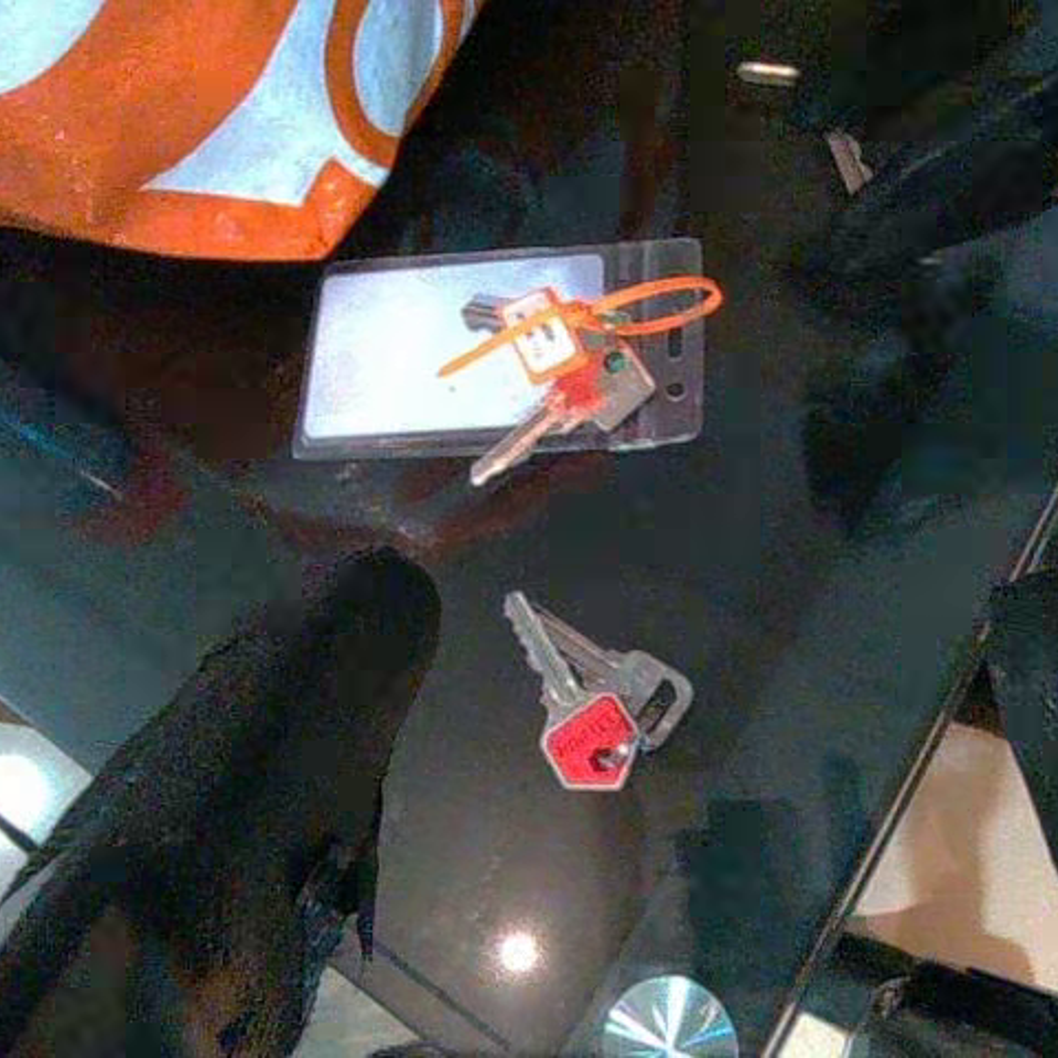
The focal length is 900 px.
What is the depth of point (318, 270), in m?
0.26
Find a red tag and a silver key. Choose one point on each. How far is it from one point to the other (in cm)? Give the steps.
Red tag: pixel (591, 748), depth ~ 20.8 cm
Silver key: pixel (655, 693), depth ~ 21.3 cm
Difference across the image ~ 1.9 cm
Depth difference = 21.3 - 20.8 = 0.5 cm
Total distance = sqrt(difference across the image**2 + depth difference**2) = sqrt(1.9**2 + 0.5**2) = 2.0 cm
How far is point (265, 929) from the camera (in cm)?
6.5
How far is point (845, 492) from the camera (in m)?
0.23
